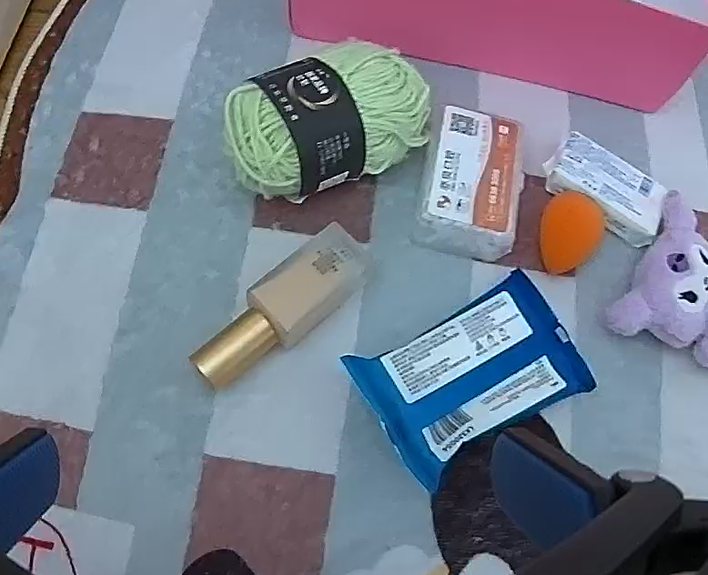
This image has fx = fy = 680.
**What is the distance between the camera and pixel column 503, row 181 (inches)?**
Looks like 15.4 inches.

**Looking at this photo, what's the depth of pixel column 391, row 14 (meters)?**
Estimated at 0.416 meters.

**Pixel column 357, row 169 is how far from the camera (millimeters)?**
Depth: 382 millimeters.

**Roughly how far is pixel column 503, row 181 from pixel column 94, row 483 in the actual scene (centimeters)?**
I'd say 28.7 centimeters.

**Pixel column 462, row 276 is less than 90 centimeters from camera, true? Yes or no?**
Yes

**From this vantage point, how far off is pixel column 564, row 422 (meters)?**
It's 0.377 meters away.

